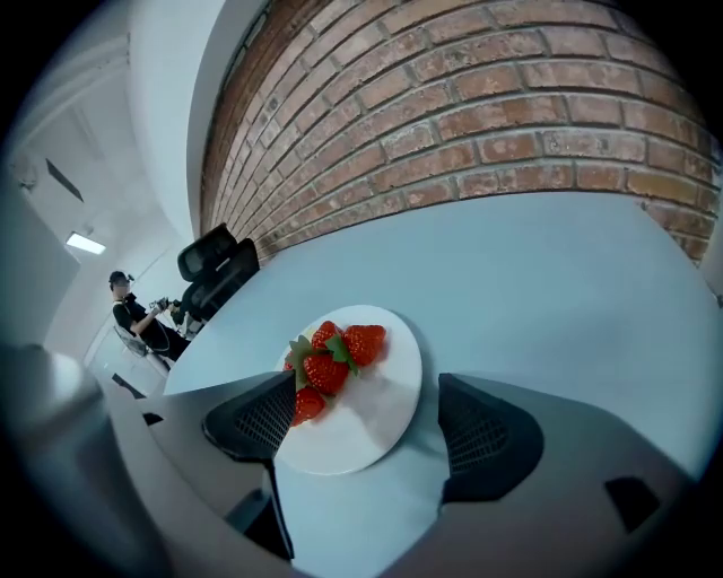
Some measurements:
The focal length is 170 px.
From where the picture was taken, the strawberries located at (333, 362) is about 11 centimeters away.
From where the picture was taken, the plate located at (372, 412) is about 10 centimeters away.
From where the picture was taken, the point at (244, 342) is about 29 centimeters away.
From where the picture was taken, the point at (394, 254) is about 27 centimeters away.
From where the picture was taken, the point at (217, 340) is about 38 centimeters away.
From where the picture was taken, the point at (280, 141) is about 39 centimeters away.
